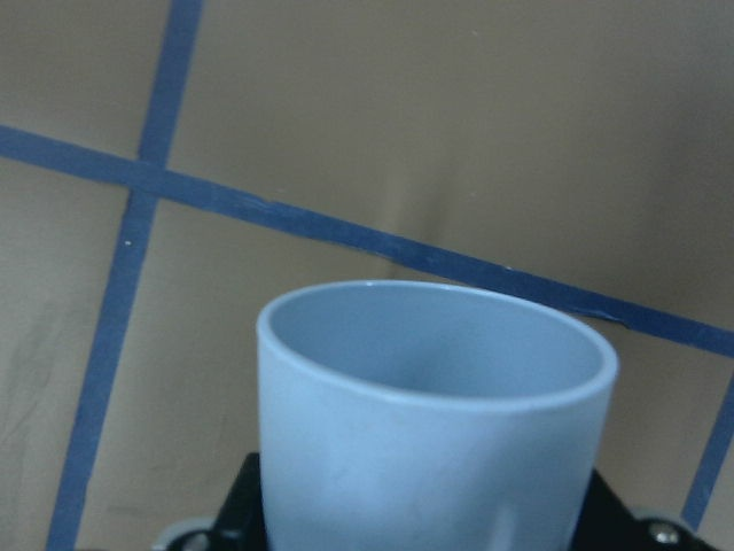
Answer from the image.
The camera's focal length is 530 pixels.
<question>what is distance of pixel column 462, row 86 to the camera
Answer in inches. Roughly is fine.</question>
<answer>7 inches</answer>
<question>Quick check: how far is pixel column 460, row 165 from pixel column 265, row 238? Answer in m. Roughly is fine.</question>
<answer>0.07 meters</answer>
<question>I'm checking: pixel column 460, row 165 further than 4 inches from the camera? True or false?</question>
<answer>true</answer>
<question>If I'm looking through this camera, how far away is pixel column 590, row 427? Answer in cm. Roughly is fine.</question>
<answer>17 centimeters</answer>
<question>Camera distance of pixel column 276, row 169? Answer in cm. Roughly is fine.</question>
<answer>18 centimeters</answer>
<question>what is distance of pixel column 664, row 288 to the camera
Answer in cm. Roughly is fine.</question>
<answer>20 centimeters</answer>
